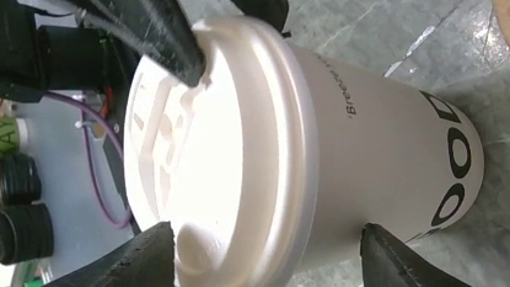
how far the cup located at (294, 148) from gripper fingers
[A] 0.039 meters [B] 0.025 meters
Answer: [A] 0.039 meters
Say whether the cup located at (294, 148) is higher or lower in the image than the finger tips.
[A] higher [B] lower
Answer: [A] higher
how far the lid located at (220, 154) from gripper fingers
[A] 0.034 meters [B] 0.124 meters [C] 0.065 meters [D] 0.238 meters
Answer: [A] 0.034 meters
